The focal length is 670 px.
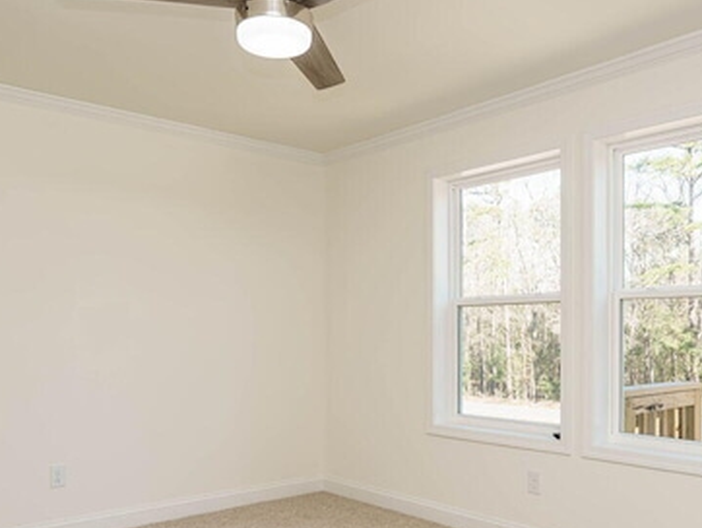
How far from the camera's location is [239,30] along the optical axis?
2.18m

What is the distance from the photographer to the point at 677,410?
3.16 m

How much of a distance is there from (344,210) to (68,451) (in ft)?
8.00

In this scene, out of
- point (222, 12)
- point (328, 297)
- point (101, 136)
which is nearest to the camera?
point (222, 12)

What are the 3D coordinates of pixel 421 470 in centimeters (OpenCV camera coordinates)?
(46, 133, 419)

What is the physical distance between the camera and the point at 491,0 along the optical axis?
2.80m

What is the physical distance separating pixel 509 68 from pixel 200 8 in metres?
1.53

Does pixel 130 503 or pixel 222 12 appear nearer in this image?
pixel 222 12

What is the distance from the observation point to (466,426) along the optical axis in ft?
13.4

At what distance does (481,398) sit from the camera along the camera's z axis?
13.4 ft

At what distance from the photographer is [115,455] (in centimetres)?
400

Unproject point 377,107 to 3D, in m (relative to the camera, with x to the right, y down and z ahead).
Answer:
(0.16, -0.90, 4.05)

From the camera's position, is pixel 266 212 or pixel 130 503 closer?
pixel 130 503

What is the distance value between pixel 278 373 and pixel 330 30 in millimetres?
2527

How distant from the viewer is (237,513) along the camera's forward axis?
14.0ft

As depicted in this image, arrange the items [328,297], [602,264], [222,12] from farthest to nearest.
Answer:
[328,297], [602,264], [222,12]

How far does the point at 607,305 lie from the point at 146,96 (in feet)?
9.05

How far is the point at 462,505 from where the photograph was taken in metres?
3.90

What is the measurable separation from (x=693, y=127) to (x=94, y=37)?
9.10 ft

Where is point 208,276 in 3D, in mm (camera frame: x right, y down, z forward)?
(-940, 94, 4505)

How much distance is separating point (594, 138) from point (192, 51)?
2002 mm

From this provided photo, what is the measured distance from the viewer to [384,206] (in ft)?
15.2

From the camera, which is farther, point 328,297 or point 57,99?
point 328,297
